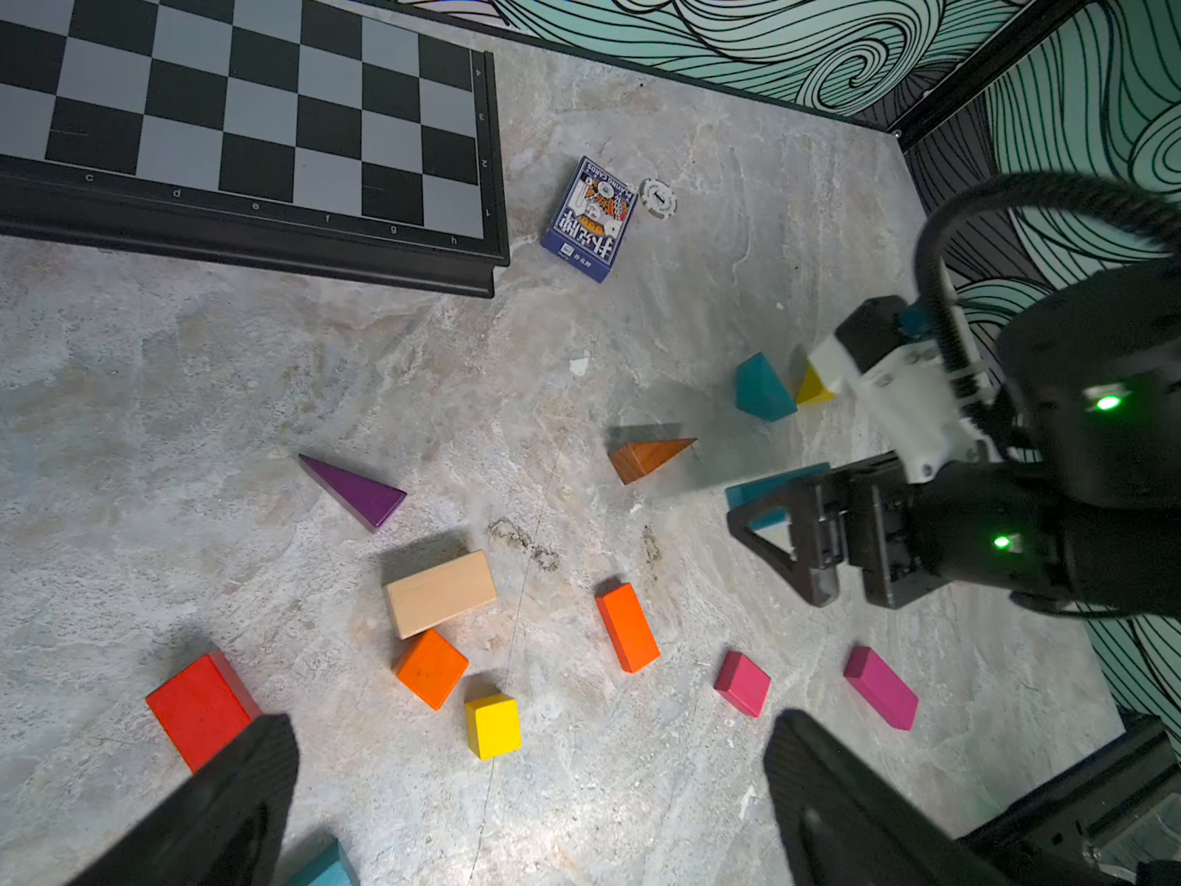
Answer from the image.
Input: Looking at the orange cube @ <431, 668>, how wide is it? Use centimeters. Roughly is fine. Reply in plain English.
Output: Measured across, the orange cube @ <431, 668> comes to 3 centimeters.
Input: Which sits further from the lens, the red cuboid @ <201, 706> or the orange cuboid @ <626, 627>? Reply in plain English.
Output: Of the orange cuboid @ <626, 627> and the red cuboid @ <201, 706>, the one sitting further away is the orange cuboid.
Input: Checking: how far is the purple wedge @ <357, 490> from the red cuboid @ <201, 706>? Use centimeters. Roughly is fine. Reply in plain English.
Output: The purple wedge and the red cuboid @ <201, 706> are 12 centimeters apart.
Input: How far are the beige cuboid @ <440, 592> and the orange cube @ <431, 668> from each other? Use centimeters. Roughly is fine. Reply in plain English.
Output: The Euclidean distance from the beige cuboid @ <440, 592> to the orange cube @ <431, 668> measures 4 centimeters.
